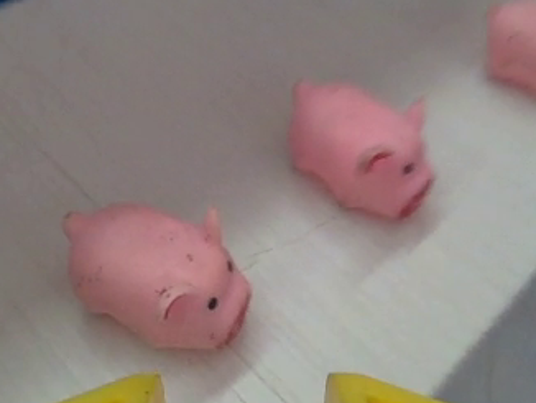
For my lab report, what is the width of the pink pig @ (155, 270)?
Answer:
4.3 cm
